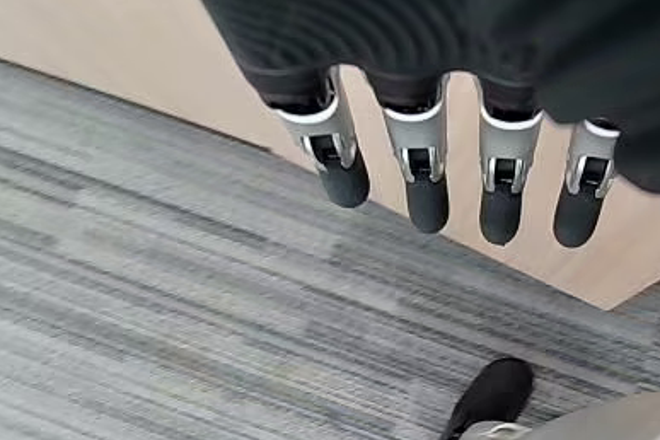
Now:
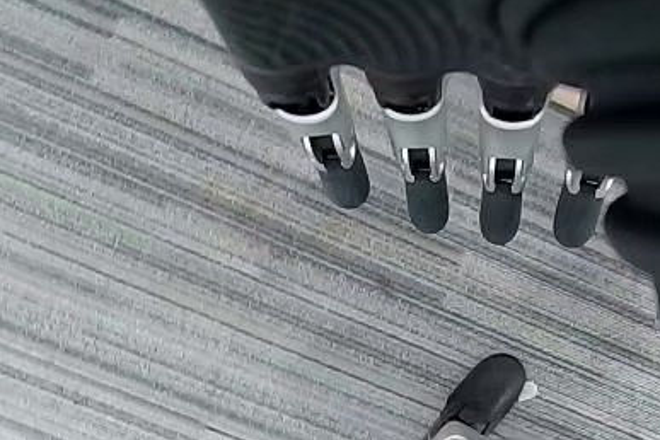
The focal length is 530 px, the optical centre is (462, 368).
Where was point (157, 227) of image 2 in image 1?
[118, 380]
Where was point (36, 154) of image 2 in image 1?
[11, 321]
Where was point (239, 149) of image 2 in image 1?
[191, 299]
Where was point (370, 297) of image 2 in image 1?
[320, 431]
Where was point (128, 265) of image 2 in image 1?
[93, 418]
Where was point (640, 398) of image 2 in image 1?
out of view
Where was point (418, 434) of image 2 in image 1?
out of view
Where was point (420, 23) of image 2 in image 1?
on the gripper
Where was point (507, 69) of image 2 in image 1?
on the gripper
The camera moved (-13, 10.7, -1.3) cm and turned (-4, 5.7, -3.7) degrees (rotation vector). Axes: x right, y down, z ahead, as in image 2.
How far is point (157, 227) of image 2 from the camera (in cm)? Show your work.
Same point in image 1: (118, 380)
Lens distortion: small
Without the rotation = (118, 380) rotated by (4, -5.7, 3.7) degrees = (38, 317)
Disparity in x = 38 - 157 = -119 px
Pixels from centre = 38 - 462 = -424 px
Depth = (focal length * move right - pixels from centre * move ahead) / disparity = (530 * (-13) - (-424) * (-1.3)) / (-119) = (-6890 - 551.2) / (-119) = -7441.2 / (-119) = 62.5 cm
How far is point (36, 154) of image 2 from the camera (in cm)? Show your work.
Same point in image 1: (11, 321)
Lens distortion: small
Without the rotation = (11, 321) rotated by (4, -5.7, 3.7) degrees = (-89, 243)
Disparity in x = -89 - 36 = -125 px
Pixels from centre = -89 - 462 = -551 px
Depth = (focal length * move right - pixels from centre * move ahead) / disparity = (530 * (-13) - (-551) * (-1.3)) / (-125) = (-6890 - 716.3) / (-125) = -7606.3 / (-125) = 60.9 cm
